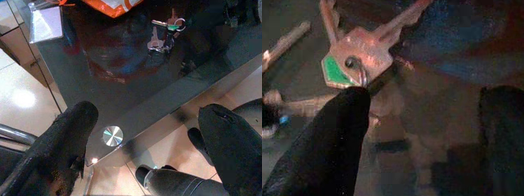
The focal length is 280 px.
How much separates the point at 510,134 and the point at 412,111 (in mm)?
46

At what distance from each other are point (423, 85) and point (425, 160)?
0.030 m

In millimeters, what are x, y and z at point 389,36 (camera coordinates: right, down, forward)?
(-1, -28, 125)

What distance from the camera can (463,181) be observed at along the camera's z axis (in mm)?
104

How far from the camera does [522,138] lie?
2.85 inches

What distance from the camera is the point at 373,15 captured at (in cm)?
13.3

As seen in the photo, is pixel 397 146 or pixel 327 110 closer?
pixel 327 110

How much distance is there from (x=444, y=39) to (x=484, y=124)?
0.135 ft

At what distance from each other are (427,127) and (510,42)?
0.161 ft

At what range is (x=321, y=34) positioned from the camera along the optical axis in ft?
0.454

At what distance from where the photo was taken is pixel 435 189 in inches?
4.23

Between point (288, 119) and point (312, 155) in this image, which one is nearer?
point (312, 155)

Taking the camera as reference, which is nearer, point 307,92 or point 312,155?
point 312,155

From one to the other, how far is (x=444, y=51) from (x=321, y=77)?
0.188ft

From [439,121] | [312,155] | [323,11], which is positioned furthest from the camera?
[323,11]

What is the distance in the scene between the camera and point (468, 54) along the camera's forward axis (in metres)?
0.116

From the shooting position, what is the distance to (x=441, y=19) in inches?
4.89

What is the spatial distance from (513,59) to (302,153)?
86 millimetres

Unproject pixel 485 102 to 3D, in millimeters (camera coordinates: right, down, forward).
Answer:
(34, 2, 103)

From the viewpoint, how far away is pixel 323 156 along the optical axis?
0.222 feet

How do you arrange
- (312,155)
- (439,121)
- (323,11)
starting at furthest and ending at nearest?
(323,11)
(439,121)
(312,155)

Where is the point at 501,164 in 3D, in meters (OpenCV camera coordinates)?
(0.031, 0.019, 0.082)

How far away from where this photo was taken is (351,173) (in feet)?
0.254
